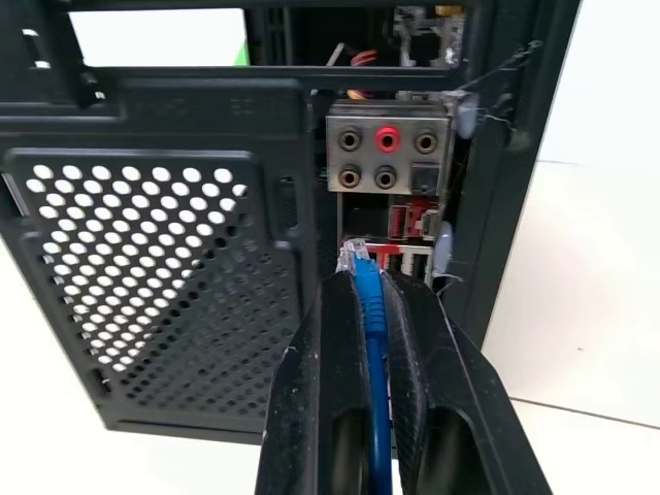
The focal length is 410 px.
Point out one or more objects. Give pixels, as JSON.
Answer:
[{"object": "blue ethernet cable", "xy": [369, 308]}]

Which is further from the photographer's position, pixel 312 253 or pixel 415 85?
pixel 312 253

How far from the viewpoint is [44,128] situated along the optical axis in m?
0.128

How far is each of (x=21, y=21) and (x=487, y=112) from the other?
13.2cm

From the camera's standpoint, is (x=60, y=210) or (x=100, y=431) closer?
(x=60, y=210)

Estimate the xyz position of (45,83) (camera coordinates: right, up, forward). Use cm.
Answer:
(-8.4, 4.9, 12.0)

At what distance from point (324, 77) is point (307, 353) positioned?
0.265 feet

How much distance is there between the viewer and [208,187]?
0.134m

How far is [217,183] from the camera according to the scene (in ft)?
0.437

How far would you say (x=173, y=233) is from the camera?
0.146 metres

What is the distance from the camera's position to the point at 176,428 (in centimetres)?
21.2

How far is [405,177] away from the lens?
0.129 metres

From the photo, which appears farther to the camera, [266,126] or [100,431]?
[100,431]

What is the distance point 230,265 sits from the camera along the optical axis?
0.152 m

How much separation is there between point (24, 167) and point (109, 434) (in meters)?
0.154

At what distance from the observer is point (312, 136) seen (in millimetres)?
124

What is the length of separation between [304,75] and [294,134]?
1.7cm

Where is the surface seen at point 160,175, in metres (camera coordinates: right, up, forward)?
(-0.054, 0.024, 0.133)
